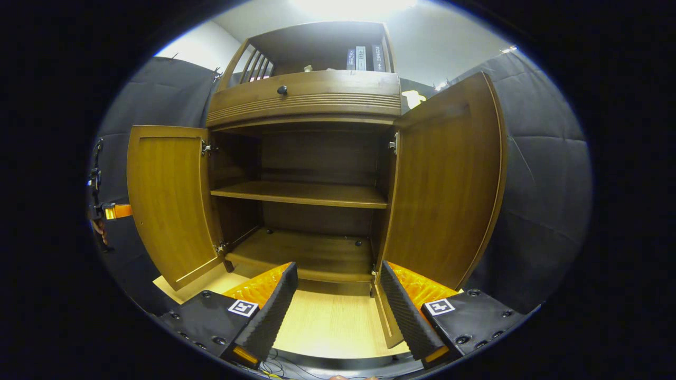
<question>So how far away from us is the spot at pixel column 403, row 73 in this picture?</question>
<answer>~103.3 cm</answer>
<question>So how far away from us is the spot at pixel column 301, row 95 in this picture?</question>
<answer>~33.1 cm</answer>
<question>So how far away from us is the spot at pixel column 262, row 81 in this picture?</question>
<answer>~30.2 cm</answer>
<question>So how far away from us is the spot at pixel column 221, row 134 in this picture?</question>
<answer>~41.5 cm</answer>
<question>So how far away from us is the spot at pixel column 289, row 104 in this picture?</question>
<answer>~33.1 cm</answer>
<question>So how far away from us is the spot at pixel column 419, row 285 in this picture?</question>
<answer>~9.0 cm</answer>
